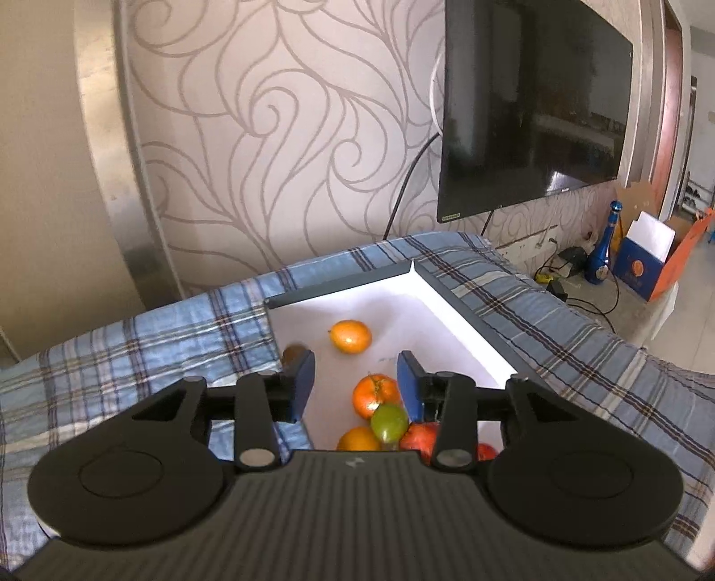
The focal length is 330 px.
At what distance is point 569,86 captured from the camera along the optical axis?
56.3 cm

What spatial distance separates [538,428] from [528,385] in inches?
0.79

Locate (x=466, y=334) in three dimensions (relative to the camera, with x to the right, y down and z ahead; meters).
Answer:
(0.104, 0.051, 0.304)

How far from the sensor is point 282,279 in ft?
1.258

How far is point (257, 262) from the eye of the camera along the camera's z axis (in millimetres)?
538

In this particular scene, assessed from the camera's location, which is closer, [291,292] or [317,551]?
[317,551]

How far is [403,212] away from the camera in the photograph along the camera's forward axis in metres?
0.631

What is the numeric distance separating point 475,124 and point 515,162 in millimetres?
159

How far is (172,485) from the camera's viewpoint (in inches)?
1.87

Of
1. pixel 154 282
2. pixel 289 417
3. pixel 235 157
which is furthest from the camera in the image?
pixel 235 157

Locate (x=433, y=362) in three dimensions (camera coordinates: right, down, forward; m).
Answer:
(0.070, 0.075, 0.296)

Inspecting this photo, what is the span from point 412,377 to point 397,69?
531 mm

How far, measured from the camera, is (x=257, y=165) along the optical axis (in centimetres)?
45.6

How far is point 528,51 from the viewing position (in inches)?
18.11

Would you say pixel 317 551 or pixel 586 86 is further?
pixel 586 86

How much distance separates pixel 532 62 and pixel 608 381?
0.578m

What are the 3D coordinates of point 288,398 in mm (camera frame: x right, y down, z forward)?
(-20, 35, 93)

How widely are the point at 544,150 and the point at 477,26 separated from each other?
1.121 feet

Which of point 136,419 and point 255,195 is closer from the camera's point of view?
point 136,419

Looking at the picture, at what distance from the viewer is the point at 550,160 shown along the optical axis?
653mm

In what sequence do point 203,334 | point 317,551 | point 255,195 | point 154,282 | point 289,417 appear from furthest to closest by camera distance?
point 255,195, point 154,282, point 203,334, point 289,417, point 317,551

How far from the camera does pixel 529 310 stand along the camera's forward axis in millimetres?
349

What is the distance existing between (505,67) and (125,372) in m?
0.710
